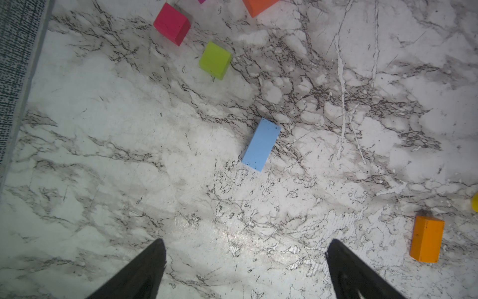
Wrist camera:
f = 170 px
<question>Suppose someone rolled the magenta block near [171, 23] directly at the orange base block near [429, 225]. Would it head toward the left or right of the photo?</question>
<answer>right</answer>
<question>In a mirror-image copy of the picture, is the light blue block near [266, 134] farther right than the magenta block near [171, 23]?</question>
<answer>no</answer>
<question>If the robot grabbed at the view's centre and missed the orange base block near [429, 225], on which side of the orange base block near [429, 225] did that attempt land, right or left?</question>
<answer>left</answer>
